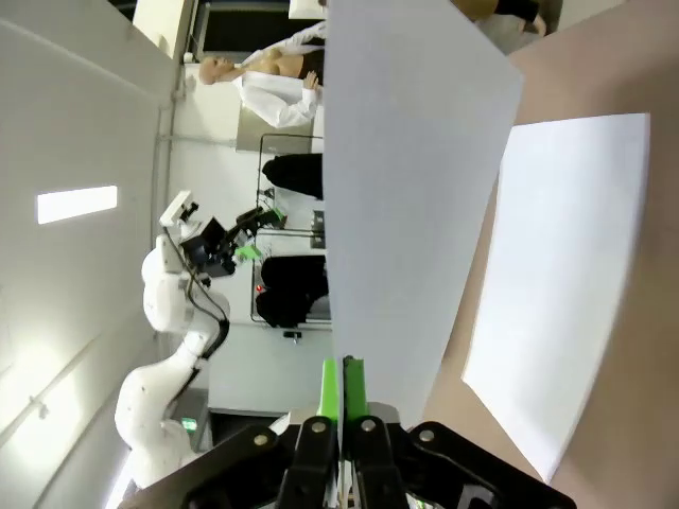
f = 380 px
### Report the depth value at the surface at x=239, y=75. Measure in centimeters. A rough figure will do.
~198 cm

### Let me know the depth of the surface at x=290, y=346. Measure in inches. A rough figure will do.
~192 in

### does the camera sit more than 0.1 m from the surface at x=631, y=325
yes

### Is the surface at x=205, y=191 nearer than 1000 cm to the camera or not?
yes

